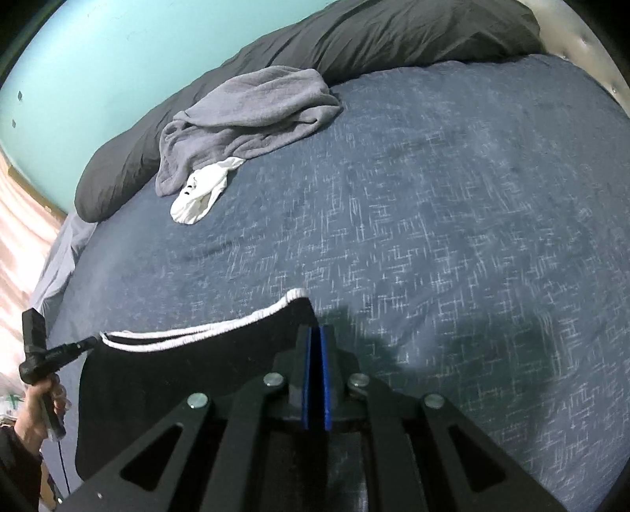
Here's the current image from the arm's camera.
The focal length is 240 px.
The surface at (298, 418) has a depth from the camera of 0.06 metres.
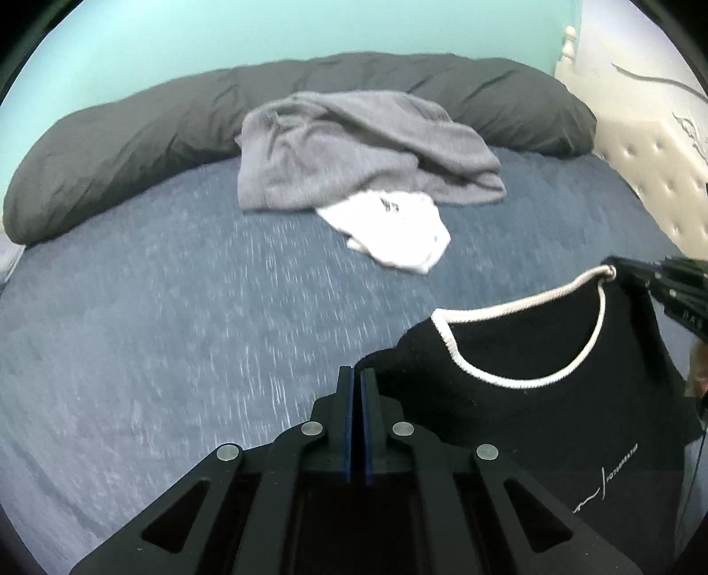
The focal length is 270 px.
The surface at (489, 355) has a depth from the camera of 0.16 metres.
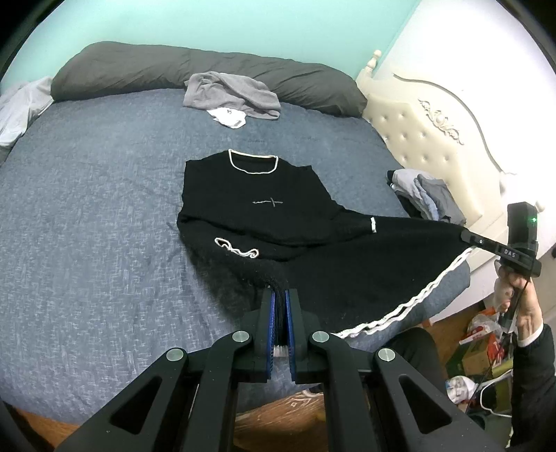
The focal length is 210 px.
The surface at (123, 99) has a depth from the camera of 0.62 metres.
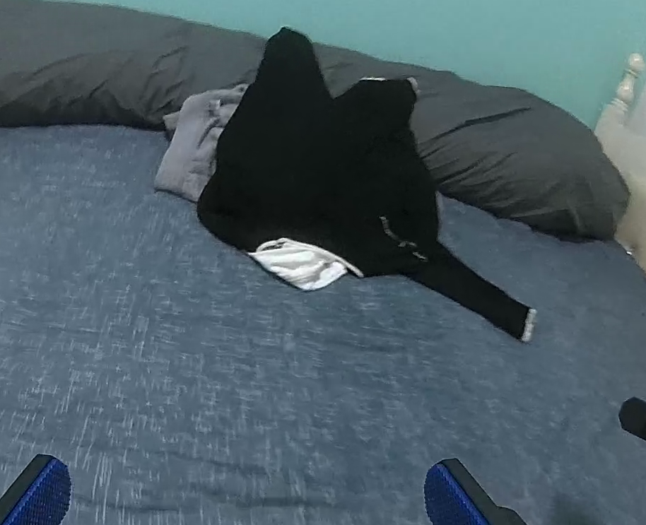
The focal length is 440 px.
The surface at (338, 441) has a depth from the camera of 0.34 metres.
